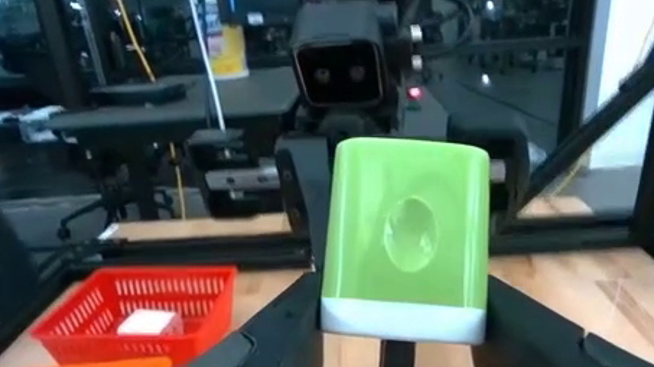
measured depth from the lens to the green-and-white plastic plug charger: 86 millimetres
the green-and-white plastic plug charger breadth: 30 millimetres
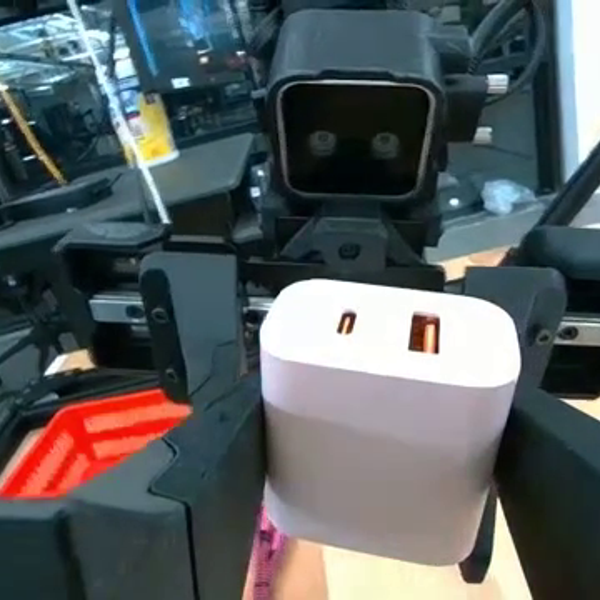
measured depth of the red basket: 465 millimetres
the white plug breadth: 39 millimetres
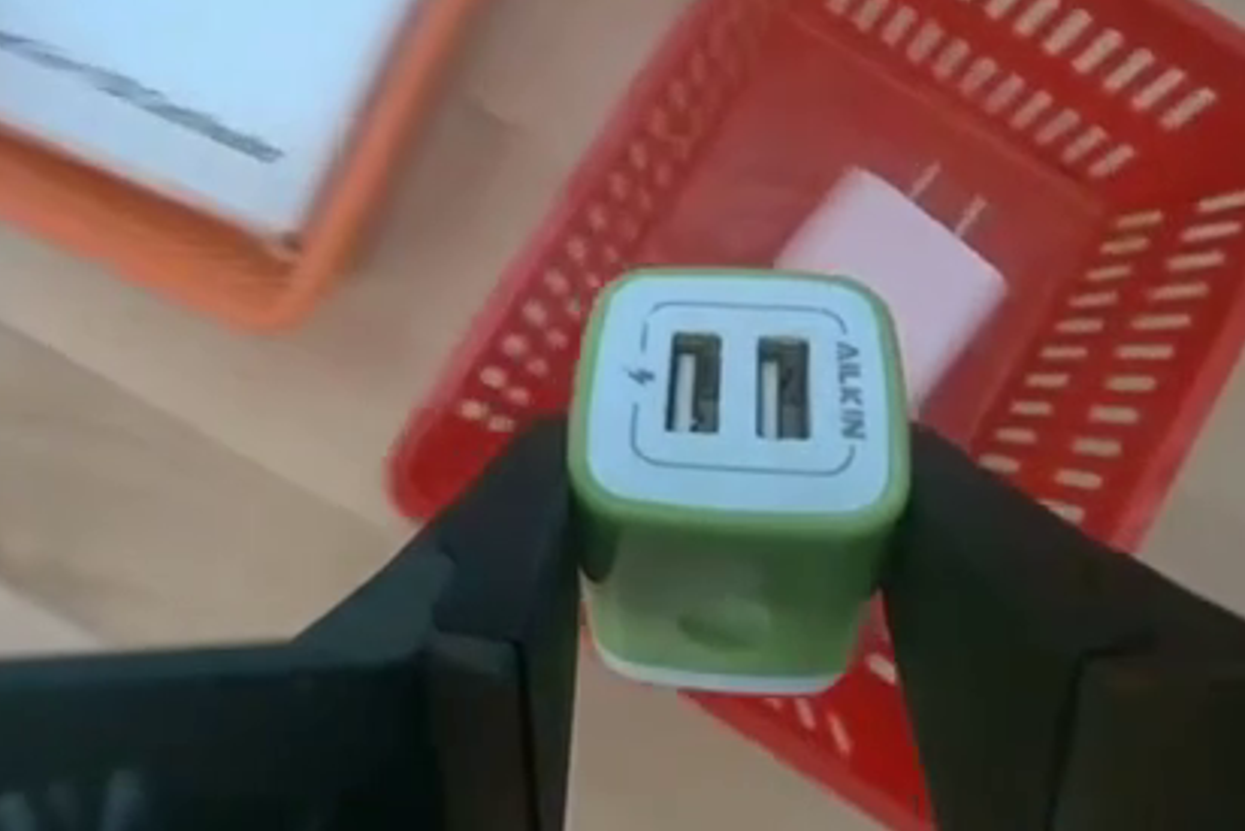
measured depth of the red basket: 221 millimetres
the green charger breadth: 30 millimetres
